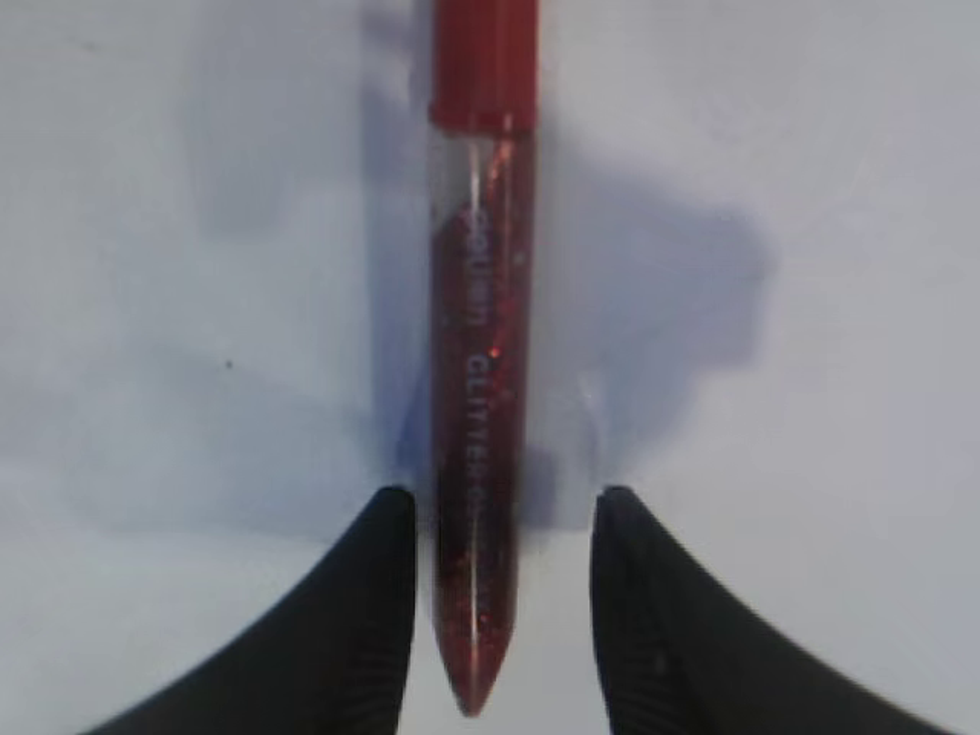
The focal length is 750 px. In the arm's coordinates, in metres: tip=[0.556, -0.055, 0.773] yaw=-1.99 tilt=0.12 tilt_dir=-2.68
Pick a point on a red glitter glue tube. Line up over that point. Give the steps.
Red glitter glue tube: pixel (484, 69)
Where the gripper would land: (505, 540)
Offset right in the picture ≈ -0.004 m
Offset up in the picture ≈ 0.072 m
Picture right, in the arm's axes = (cos(yaw), sin(yaw)) = (cos(-1.99), sin(-1.99)) = (-0.407, -0.913)
Picture up, in the arm's axes = (-sin(yaw), cos(yaw)) = (0.913, -0.407)
Move = offset right · picture right + offset up · picture up = -0.004 · (-0.407, -0.913) + 0.072 · (0.913, -0.407) = (0.067, -0.026) m
Goal = tip + move = (0.556, -0.055) + (0.067, -0.026) = (0.623, -0.081) m
Length of the move = √(0.067² + (-0.026)²) = 0.072 m
Already lined up (within 0.02 m)? 0.072 ≥ 0.02, so no
